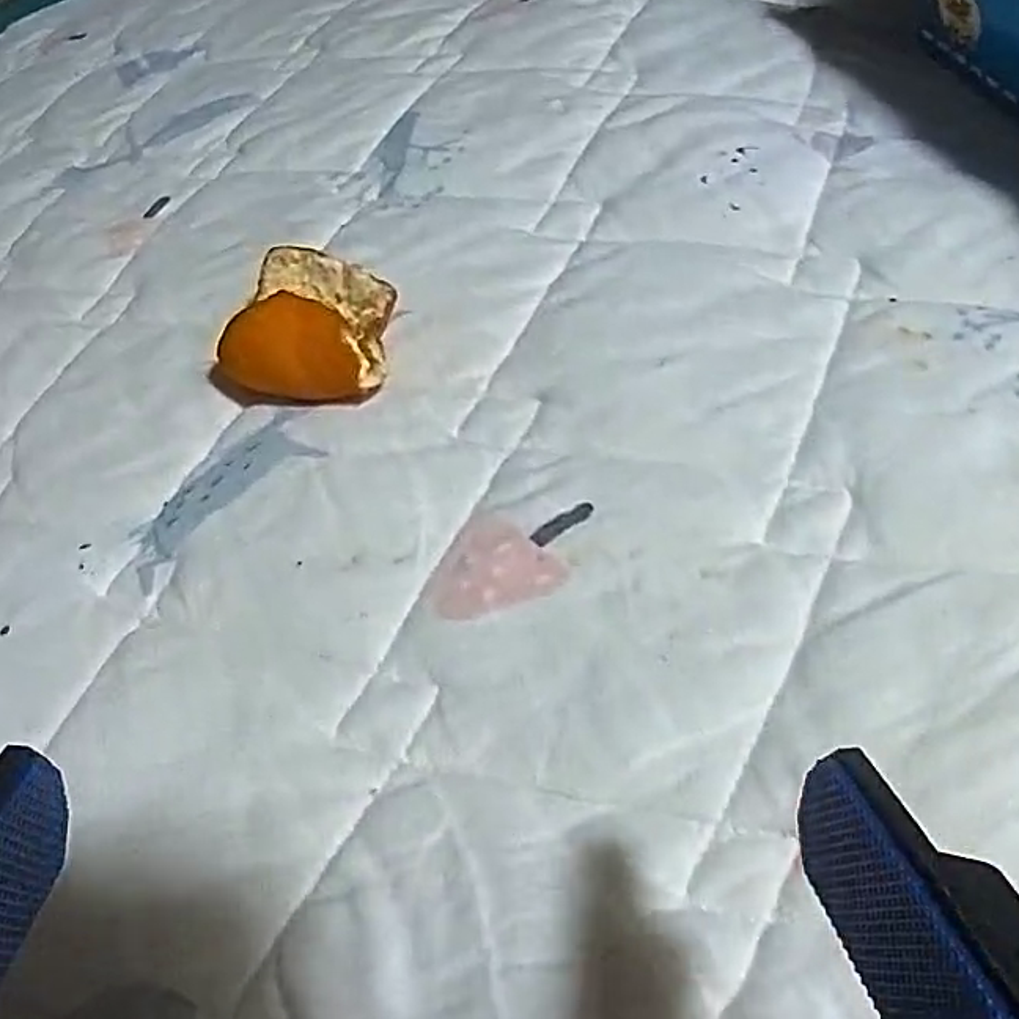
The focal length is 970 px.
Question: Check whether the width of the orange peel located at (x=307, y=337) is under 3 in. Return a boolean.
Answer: true

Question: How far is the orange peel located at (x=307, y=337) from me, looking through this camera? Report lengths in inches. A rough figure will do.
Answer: That's 10 in.

